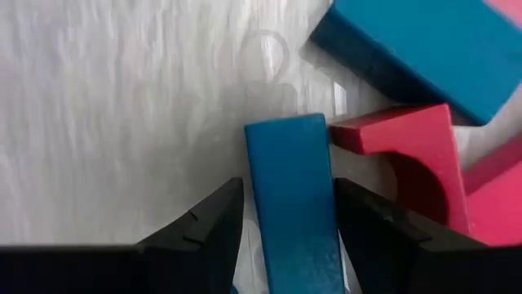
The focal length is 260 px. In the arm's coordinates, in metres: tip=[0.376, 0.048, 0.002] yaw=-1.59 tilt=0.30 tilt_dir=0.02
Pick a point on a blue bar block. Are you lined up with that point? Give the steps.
Blue bar block: pixel (292, 196)
Spot straight below the gripper: (287, 192)
Error right in the image ≈ 0.001 m
Error up in the image ≈ 0.003 m
Image right, in the arm's axes = (cos(yaw), sin(yaw)) = (cos(-1.59), sin(-1.59)) = (-0.019, -1.000)
Image up, in the arm's axes = (-sin(yaw), cos(yaw)) = (1.000, -0.019)
Move = error right × image right + error up × image up = 0.001 × (-0.019, -1.000) + 0.003 × (1.000, -0.019) = (0.003, -0.001) m
New position = tip + move = (0.376, 0.048) + (0.003, -0.001) = (0.379, 0.047) m
Distance to move = √(0.003² + (-0.001)²) = 0.003 m
Lined up (within 0.02 m)? 0.003 < 0.02, so yes
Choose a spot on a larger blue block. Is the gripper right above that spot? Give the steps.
Larger blue block: pixel (416, 50)
Spot straight below the gripper: (287, 192)
Error right in the image ≈ 0.037 m
Error up in the image ≈ 0.050 m
Image right, in the arm's axes = (cos(yaw), sin(yaw)) = (cos(-1.59), sin(-1.59)) = (-0.019, -1.000)
Image up, in the arm's axes = (-sin(yaw), cos(yaw)) = (1.000, -0.019)
Move = error right × image right + error up × image up = 0.037 × (-0.019, -1.000) + 0.050 × (1.000, -0.019) = (0.049, -0.038) m
New position = tip + move = (0.376, 0.048) + (0.049, -0.038) = (0.425, 0.010) m
Distance to move = √(0.049² + (-0.038)²) = 0.062 m
Lined up (within 0.02 m)? 0.062 ≥ 0.02, so no
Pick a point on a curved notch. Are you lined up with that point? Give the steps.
Curved notch: pixel (412, 156)
Spot straight below the gripper: (287, 192)
Error right in the image ≈ 0.037 m
Error up in the image ≈ 0.018 m
Image right, in the arm's axes = (cos(yaw), sin(yaw)) = (cos(-1.59), sin(-1.59)) = (-0.019, -1.000)
Image up, in the arm's axes = (-sin(yaw), cos(yaw)) = (1.000, -0.019)
Move = error right × image right + error up × image up = 0.037 × (-0.019, -1.000) + 0.018 × (1.000, -0.019) = (0.017, -0.037) m
New position = tip + move = (0.376, 0.048) + (0.017, -0.037) = (0.393, 0.011) m
Distance to move = √(0.017² + (-0.037)²) = 0.041 m
Lined up (within 0.02 m)? 0.041 ≥ 0.02, so no
